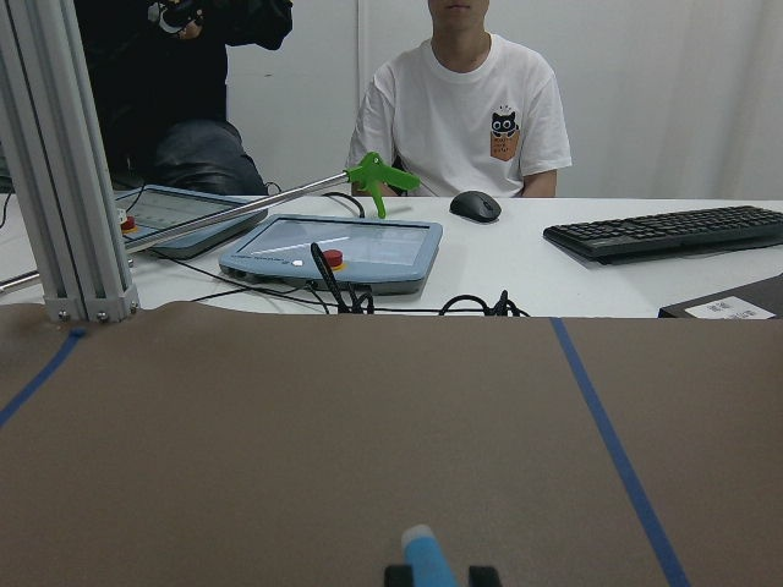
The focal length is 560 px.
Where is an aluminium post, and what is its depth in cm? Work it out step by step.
Pixel: (60, 159)
Endpoints: (10, 171), (103, 151)
Apparent span = sqrt((103 - 10)**2 + (171 - 151)**2) = 95 px
Actual span ~ 6.8 cm
Distance from the camera = focal length * actual span / apparent span = 560 * 6.8 / 95 = 40.1 cm
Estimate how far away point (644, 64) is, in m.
2.213
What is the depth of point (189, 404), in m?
0.390
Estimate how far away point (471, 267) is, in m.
0.858
